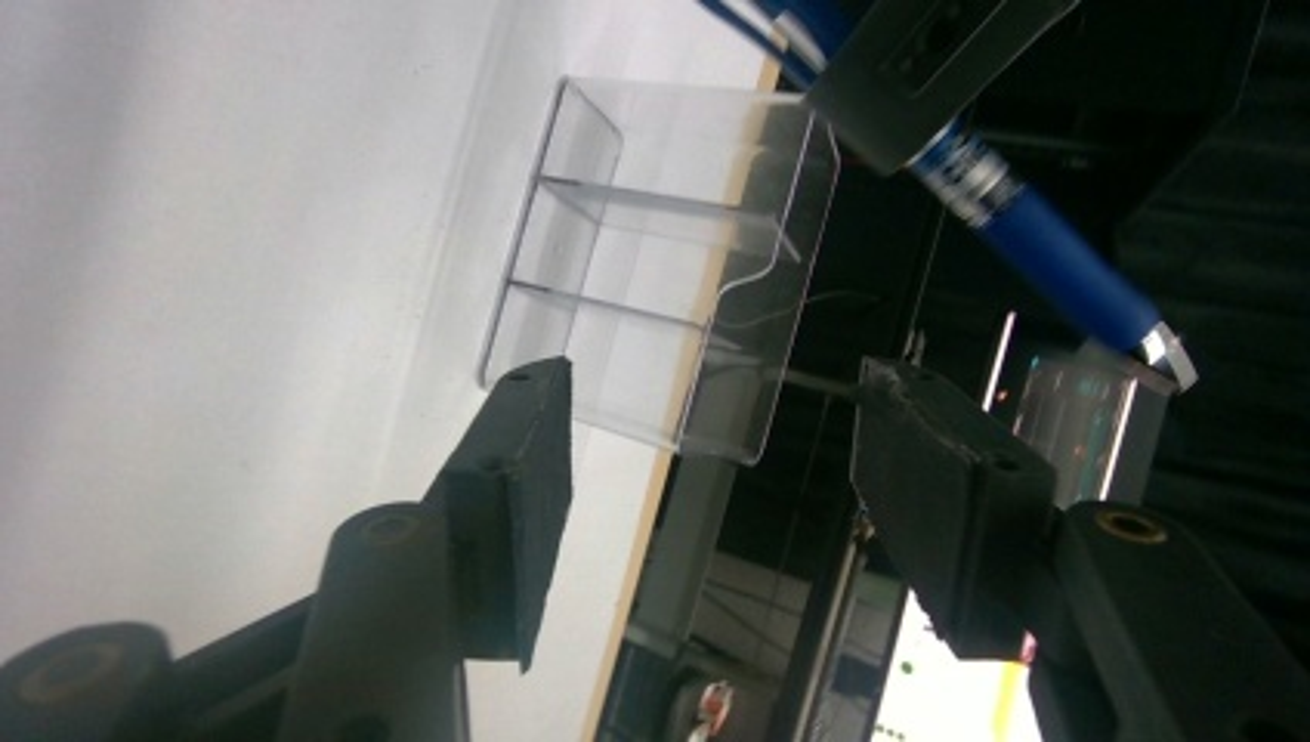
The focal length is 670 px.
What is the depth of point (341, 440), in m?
0.204
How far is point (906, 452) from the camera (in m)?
0.086
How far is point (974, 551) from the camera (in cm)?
7.2
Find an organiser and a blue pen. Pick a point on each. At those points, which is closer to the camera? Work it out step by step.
Organiser: pixel (684, 174), depth ~ 23.3 cm
Blue pen: pixel (956, 165), depth ~ 12.8 cm
Depths: 12.8 < 23.3
Answer: blue pen
